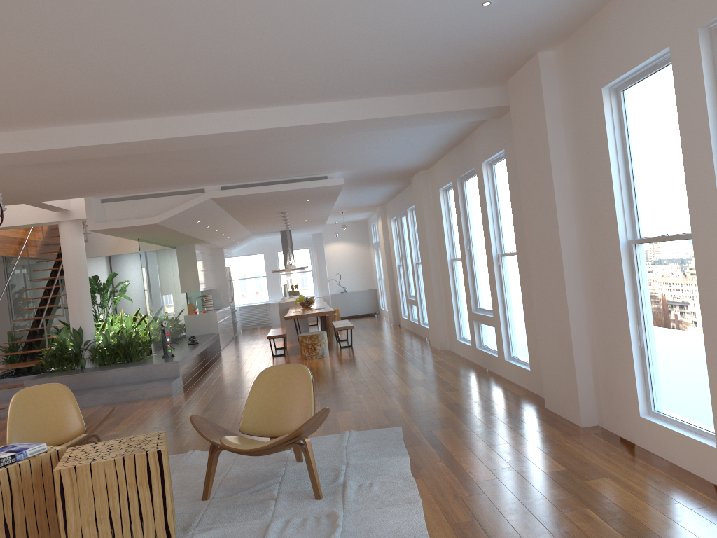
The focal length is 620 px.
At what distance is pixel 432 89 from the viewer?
5261 mm

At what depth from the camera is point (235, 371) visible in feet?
31.6

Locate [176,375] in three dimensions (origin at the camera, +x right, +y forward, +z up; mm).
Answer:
(-2557, 8705, -1497)

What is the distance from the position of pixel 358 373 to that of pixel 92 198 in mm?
4196

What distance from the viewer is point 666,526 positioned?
290 cm

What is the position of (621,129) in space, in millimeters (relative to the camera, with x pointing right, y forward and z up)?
(1692, 3995, 894)

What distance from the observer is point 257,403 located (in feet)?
14.3

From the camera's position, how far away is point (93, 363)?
917 cm

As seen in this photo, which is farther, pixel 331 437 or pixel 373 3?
pixel 331 437

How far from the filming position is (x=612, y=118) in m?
4.00

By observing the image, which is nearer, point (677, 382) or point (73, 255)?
point (677, 382)

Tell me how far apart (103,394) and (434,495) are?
580 centimetres

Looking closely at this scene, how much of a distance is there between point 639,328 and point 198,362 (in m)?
8.86

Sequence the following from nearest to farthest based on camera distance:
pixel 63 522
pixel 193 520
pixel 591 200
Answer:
pixel 63 522 < pixel 193 520 < pixel 591 200

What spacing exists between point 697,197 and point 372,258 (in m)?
14.6

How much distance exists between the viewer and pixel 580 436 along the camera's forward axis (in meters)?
4.39

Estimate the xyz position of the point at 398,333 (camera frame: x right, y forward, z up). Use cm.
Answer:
(79, 1232, -127)

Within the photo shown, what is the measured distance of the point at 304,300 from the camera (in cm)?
1230

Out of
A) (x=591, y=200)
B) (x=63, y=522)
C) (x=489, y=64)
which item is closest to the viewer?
(x=63, y=522)

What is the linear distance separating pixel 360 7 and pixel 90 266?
11646mm

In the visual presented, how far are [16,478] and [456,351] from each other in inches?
249

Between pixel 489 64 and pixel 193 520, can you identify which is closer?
pixel 193 520

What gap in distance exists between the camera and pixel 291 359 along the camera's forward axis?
406 inches
